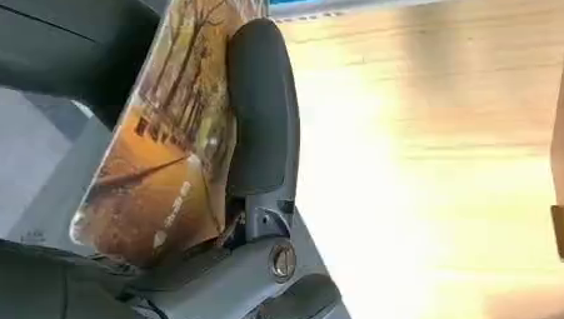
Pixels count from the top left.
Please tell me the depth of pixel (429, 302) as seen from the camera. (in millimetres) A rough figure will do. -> Around 403 mm.
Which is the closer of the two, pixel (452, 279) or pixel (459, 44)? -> Pixel (459, 44).
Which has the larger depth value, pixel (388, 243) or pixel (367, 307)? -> Pixel (367, 307).
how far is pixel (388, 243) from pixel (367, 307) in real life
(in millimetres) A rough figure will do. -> Around 109 mm.
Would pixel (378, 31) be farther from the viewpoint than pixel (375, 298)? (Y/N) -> N.
